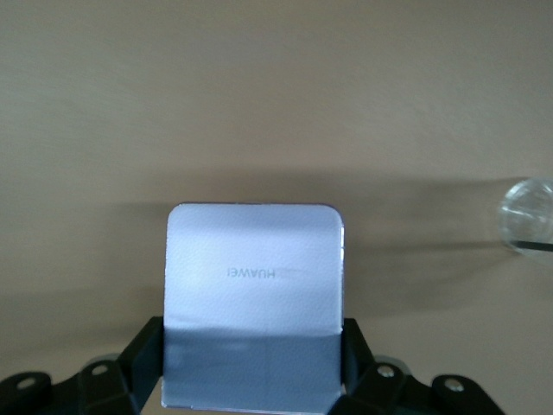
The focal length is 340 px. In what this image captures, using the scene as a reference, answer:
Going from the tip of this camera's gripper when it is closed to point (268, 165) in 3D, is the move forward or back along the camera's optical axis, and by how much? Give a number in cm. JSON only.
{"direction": "forward", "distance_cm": 5.0}

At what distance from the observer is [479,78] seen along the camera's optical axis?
23.6cm

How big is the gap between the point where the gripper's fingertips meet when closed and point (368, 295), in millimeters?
113

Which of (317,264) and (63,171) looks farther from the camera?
(63,171)

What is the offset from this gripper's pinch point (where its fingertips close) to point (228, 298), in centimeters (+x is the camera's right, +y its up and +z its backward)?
(-0.9, 2.4, 2.9)

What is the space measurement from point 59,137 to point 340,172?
0.558 ft

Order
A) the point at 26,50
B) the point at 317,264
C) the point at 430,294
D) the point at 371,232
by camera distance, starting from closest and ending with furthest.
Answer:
1. the point at 317,264
2. the point at 26,50
3. the point at 371,232
4. the point at 430,294

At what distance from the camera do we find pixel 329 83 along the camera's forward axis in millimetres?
214

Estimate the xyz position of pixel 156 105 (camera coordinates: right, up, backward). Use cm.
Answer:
(-7.1, 6.1, -19.4)

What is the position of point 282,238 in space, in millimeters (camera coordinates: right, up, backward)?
(2, -12, -134)

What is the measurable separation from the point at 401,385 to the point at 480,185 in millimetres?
202

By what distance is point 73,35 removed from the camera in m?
0.180

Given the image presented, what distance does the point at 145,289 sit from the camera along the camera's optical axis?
211 millimetres

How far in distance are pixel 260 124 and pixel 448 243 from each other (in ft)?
0.549

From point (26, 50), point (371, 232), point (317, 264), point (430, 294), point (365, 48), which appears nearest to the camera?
point (317, 264)

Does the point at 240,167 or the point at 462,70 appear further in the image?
the point at 462,70

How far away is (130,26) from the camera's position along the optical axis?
7.27 inches

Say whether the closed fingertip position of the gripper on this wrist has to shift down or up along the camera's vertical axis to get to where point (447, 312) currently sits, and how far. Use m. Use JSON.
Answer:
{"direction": "down", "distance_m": 0.023}

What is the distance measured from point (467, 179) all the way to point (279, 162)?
0.471ft

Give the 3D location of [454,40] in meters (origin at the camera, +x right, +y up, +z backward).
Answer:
(0.120, 0.116, -0.227)

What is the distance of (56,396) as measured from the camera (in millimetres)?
104

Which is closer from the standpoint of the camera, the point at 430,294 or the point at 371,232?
the point at 371,232

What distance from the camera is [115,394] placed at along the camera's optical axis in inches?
3.80

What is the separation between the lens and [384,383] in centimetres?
10.2

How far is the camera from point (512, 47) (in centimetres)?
23.7

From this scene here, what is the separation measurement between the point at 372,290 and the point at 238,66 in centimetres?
18.0

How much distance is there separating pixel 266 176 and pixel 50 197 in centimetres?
12.7
